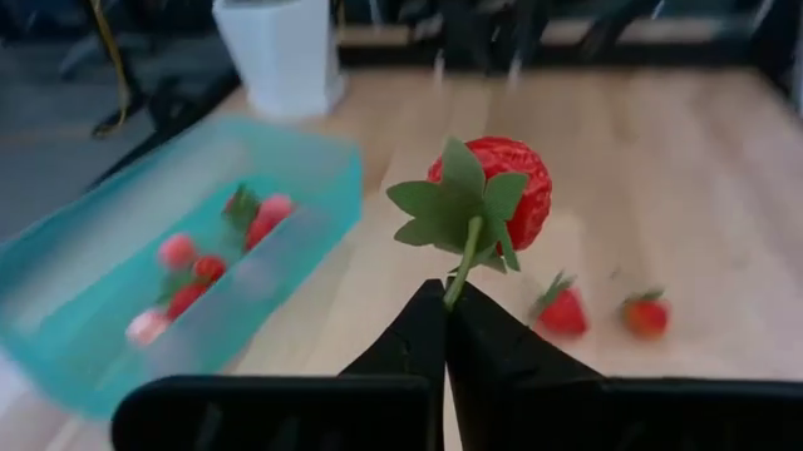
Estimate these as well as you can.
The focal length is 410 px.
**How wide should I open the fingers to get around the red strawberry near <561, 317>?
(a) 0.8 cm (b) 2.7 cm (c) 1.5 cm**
(b) 2.7 cm

